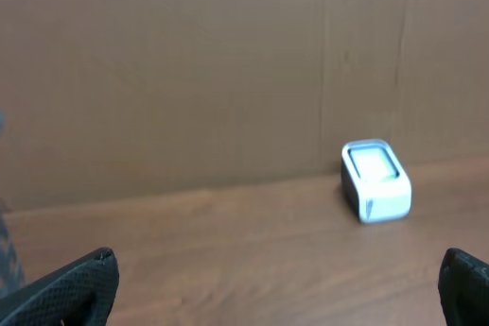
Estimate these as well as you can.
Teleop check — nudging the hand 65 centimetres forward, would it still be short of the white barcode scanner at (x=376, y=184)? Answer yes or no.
No
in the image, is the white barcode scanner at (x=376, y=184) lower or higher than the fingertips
Higher
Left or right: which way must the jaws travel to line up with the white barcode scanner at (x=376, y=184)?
right
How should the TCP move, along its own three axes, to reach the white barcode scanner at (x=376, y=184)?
Right: 16.5 centimetres; down: 18.5 centimetres; forward: 35.3 centimetres
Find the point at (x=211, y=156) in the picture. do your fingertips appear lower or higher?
Lower
